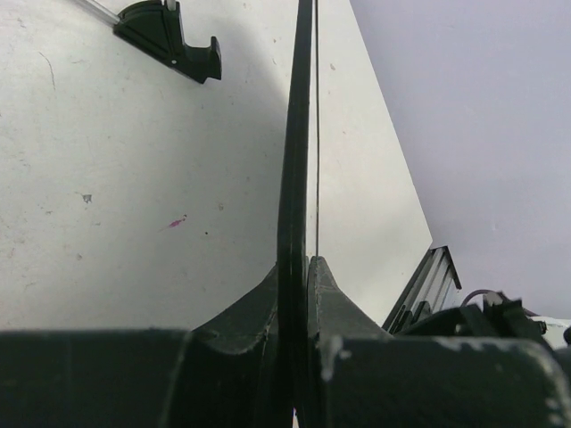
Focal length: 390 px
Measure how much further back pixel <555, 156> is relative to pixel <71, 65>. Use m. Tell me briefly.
By about 0.365 m.
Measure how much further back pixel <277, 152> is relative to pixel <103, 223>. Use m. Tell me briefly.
By about 0.147 m.
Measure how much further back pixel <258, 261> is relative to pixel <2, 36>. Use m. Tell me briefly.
By about 0.103 m.
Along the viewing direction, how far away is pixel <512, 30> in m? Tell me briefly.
It's about 0.573 m away.
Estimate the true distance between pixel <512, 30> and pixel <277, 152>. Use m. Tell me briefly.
approx 0.479 m
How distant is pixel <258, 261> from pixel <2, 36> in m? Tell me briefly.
Around 0.197 m.
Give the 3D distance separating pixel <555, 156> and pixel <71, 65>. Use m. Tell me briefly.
Estimated: 0.663 m.
